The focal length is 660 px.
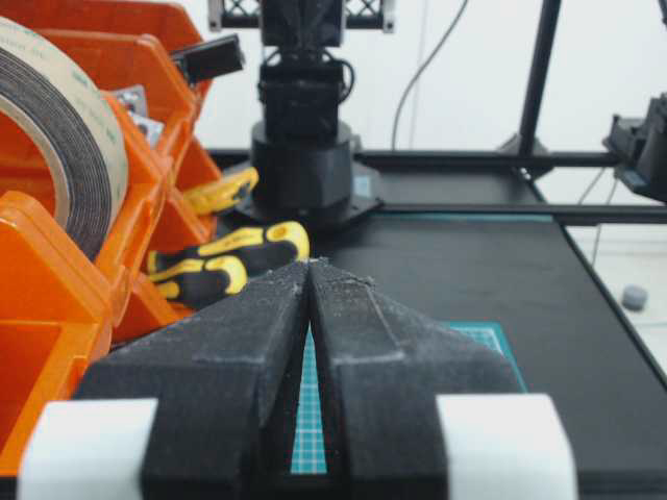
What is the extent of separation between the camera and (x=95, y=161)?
0.24 meters

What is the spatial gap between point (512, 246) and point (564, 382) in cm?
22.3

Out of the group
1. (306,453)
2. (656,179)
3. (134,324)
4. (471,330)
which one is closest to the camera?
(134,324)

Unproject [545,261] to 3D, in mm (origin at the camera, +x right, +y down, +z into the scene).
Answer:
(242, 17, 715)

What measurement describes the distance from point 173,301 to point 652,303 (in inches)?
69.02

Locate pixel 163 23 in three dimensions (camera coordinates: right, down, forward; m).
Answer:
(-0.110, -0.155, 0.459)

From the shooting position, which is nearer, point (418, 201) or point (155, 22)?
point (155, 22)

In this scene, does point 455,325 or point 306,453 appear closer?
point 306,453

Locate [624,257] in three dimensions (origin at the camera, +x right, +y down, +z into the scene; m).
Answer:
(0.919, 0.034, 2.004)

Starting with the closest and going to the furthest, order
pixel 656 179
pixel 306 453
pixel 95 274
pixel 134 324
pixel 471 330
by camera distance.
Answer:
1. pixel 95 274
2. pixel 134 324
3. pixel 306 453
4. pixel 471 330
5. pixel 656 179

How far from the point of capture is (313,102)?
701 mm

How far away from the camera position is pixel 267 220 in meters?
0.73

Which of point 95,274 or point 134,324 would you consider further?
point 134,324

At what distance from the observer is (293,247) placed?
14.95 inches

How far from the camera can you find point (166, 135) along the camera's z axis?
1.153 feet

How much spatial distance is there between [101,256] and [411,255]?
506mm

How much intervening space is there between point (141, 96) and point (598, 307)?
1.607 feet

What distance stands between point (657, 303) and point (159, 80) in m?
1.77

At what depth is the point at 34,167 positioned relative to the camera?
0.980 ft

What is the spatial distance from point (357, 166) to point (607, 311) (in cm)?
35.5

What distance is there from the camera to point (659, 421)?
516 millimetres

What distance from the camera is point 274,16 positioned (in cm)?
59.5

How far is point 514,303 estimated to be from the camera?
2.117 feet
